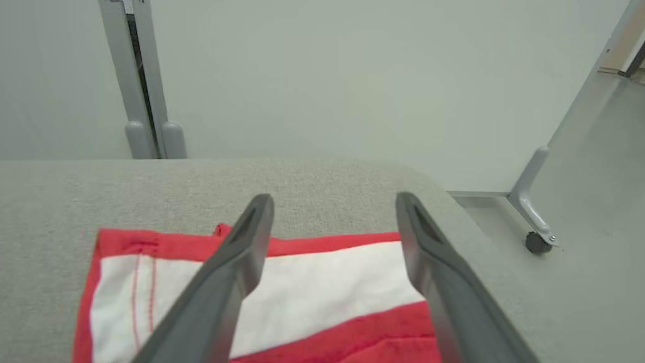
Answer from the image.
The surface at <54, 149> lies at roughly 0.64 m from the camera.
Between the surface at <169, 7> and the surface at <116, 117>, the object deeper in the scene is the surface at <116, 117>.
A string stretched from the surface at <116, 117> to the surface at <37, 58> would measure 0.16 m.
